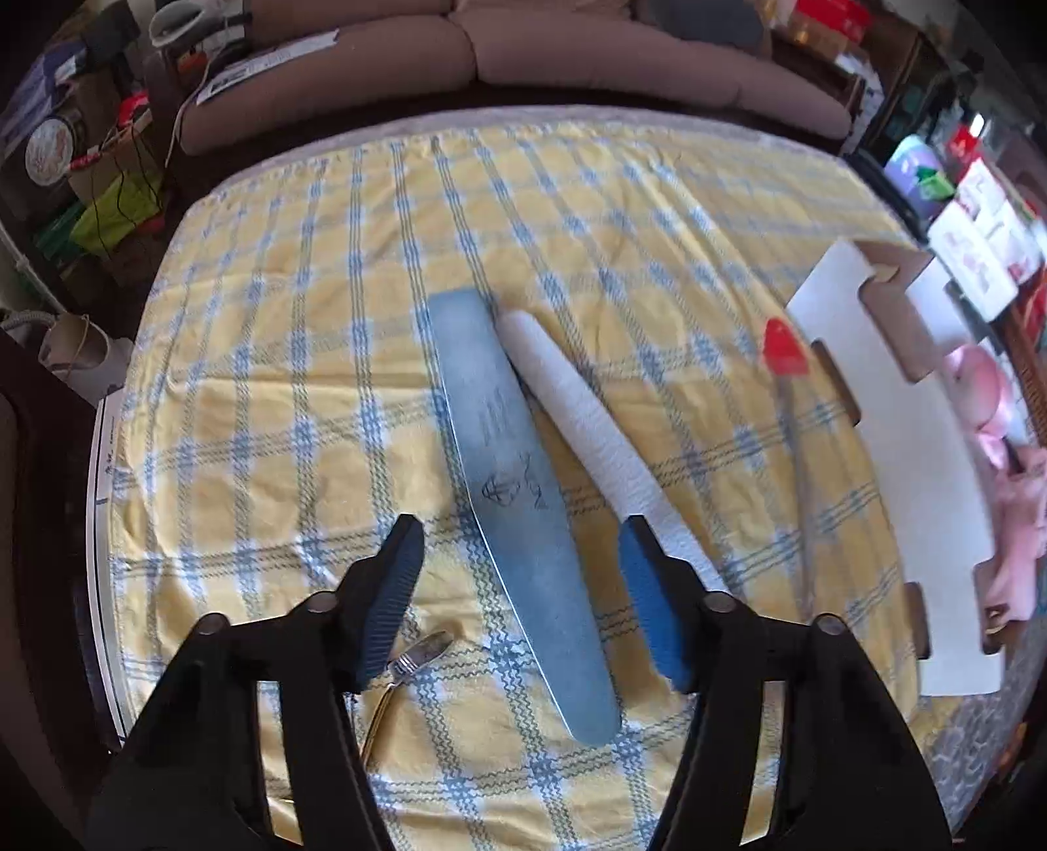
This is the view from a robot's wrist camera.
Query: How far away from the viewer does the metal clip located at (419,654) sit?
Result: around 11.4 centimeters
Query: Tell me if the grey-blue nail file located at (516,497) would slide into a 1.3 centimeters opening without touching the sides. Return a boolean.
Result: false
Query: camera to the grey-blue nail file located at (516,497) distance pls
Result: around 12.8 centimeters
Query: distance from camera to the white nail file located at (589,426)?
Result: around 14.7 centimeters
